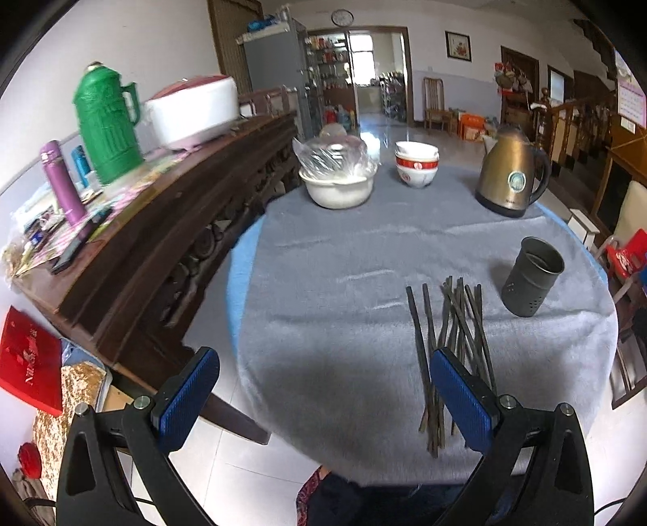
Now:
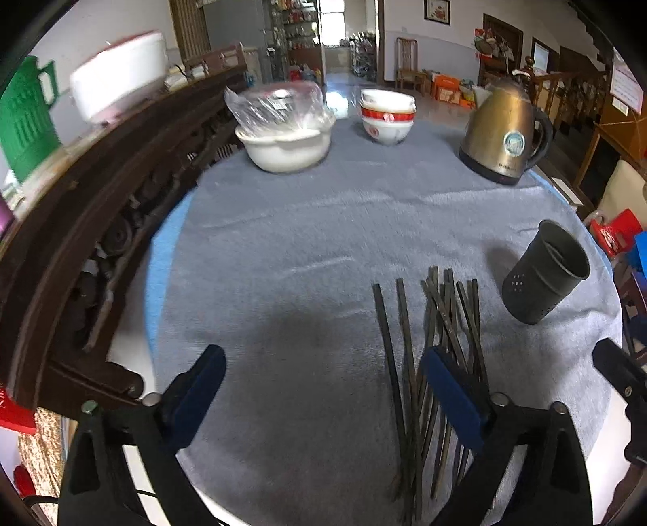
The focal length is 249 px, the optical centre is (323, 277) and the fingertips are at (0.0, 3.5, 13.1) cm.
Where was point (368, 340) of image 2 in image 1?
[403, 321]
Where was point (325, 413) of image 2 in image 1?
[372, 367]
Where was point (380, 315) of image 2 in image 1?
[411, 306]
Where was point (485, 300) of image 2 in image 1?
[488, 300]
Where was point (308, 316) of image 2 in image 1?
[361, 306]
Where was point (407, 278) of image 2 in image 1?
[430, 283]
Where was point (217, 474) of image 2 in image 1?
[289, 411]
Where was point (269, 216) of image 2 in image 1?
[329, 240]
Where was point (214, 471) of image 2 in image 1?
[287, 409]
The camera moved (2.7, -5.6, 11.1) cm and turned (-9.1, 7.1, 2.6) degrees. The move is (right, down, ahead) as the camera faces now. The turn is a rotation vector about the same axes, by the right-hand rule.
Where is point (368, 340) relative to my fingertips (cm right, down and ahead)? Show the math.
Same point in image 1: (403, 321)
Lens distortion: small
With the camera's turn undone = (403, 321) rotated by (9.1, -7.1, -2.6) degrees = (370, 277)
Parallax in y = 277 - 340 = -63 px
Pixels from centre = 277 - 277 = 0 px
Depth = (focal length · move down - pixels from centre · move ahead) / parallax = (249 · (-5.6) - 0 · 11.1) / (-63) = (-1394.4 - 0) / (-63) = -1394.4 / (-63) = 22.1 cm
Right of the camera ≈ 4.2 cm
Down from the camera ≈ 5.7 cm
From the fingertips = (right, down, depth) - fingertips = (4.2, 5.7, 22.1) - (0.0, 3.5, 13.1) = (4.2, 2.2, 9.0) cm
Between the fingers? no
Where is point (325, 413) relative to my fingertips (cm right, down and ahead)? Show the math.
Same point in image 1: (372, 367)
Lens distortion: too large to triangulate
Depth by eye ≈ 19.1 cm
Right of the camera ≈ 0.2 cm
Down from the camera ≈ 11.7 cm
From the fingertips = (right, down, depth) - fingertips = (0.2, 11.7, 19.1) - (0.0, 3.5, 13.1) = (0.2, 8.2, 6.0) cm
Between the fingers? no
